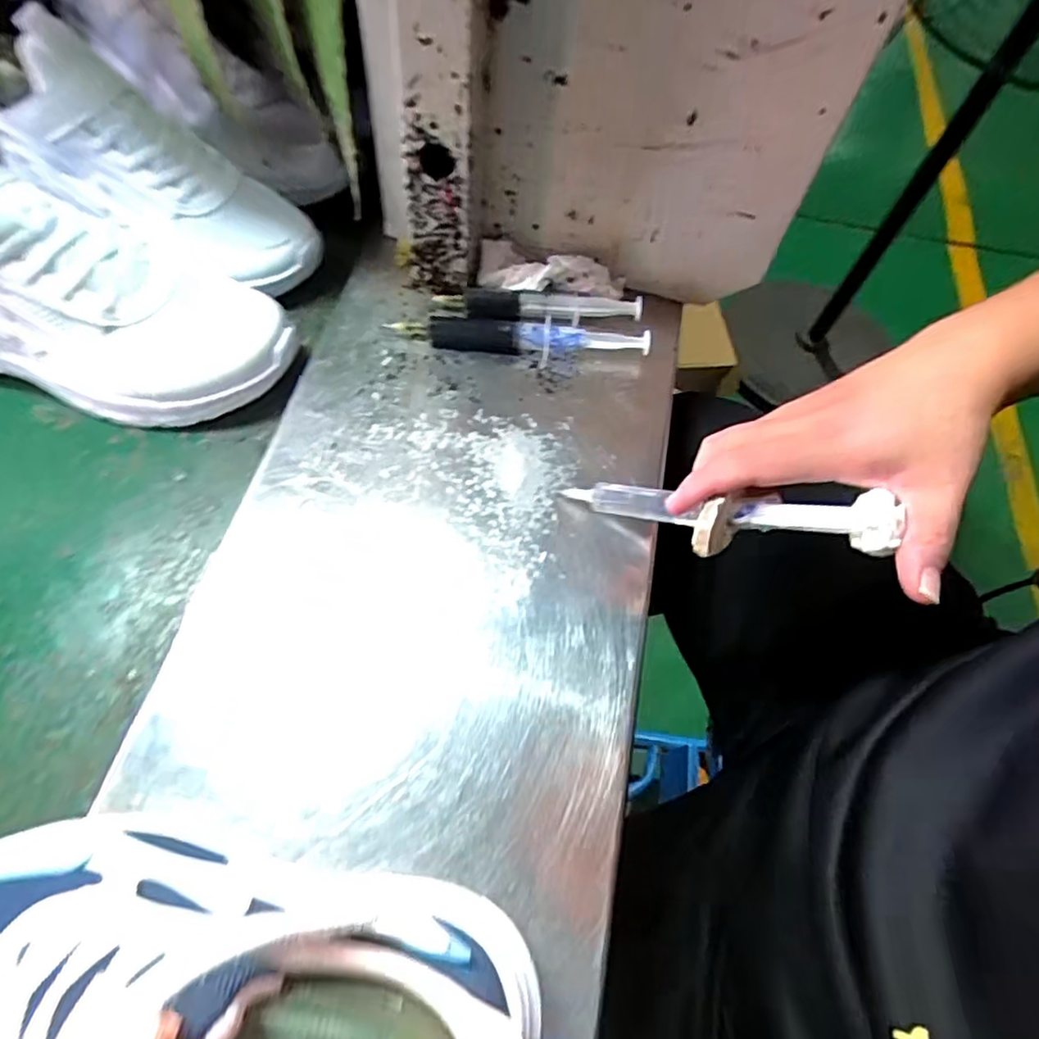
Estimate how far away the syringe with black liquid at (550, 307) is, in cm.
43.2
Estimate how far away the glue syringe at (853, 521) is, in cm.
31.5
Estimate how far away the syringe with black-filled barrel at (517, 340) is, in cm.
42.0
